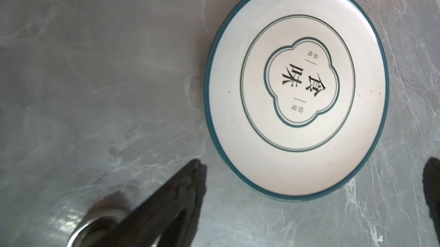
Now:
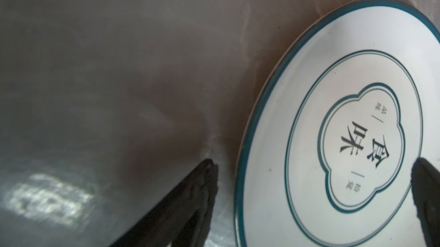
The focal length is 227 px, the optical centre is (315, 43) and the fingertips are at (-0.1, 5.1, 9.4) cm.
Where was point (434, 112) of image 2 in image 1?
[360, 57]
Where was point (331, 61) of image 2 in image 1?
[265, 23]
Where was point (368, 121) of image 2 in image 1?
[303, 64]
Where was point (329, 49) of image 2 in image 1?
[262, 16]
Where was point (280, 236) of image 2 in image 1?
[242, 135]
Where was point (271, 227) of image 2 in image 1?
[234, 128]
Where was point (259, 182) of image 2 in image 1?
[221, 99]
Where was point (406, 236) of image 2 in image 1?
[348, 147]
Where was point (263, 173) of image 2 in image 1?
[224, 94]
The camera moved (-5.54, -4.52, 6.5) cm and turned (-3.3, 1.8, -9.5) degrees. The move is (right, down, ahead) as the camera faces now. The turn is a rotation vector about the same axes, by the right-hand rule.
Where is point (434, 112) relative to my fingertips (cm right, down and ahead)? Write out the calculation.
Match in image 1: (360, 57)
Lens distortion: small
Corrected for the turn = (360, 57) rotated by (3.3, -1.8, 9.5) degrees = (351, 51)
Parallax in x = 351 − 434 = -83 px
Pixels from centre = 351 − 315 = 36 px
Depth = (focal length × move right − pixels from centre × move ahead) ÷ parallax = (227 × (-5.54) − 36 × 6.5) ÷ (-83) = (-1257.58 − 234) ÷ (-83) = -1491.58 ÷ (-83) = 18.0 cm
Right of the camera ≈ 9.5 cm
Down from the camera ≈ 5.2 cm
Offset = (right, down, depth) − fingertips = (9.5, 5.2, 18.0) − (-0.1, 5.1, 9.4) = (9.6, 0.1, 8.6) cm
Between the fingers? no
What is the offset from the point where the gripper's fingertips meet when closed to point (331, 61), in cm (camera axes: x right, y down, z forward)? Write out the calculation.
Match in image 1: (265, 23)
Lens distortion: small
Corrected for the turn = (265, 23) rotated by (3.3, -1.8, 9.5) degrees = (262, 1)
Parallax in x = 262 − 331 = -69 px
Pixels from centre = 262 − 315 = -53 px
Depth = (focal length × move right − pixels from centre × move ahead) ÷ parallax = (227 × (-5.54) − (-53) × 6.5) ÷ (-69) = (-1257.58 − (-344.5)) ÷ (-69) = -913.08 ÷ (-69) = 13.2 cm
Right of the camera = (x − centre x) × depth ÷ focal length = (331 − 315) × 13.2 ÷ 227 = 0.9 cm
Down from the camera = (y − centre y) × depth ÷ focal length = (61 − 43) × 13.2 ÷ 227 = 1.0 cm
Offset = (right, down, depth) − fingertips = (0.9, 1.0, 13.2) − (-0.1, 5.1, 9.4) = (1.0, -4.1, 3.8) cm
Between the fingers? no
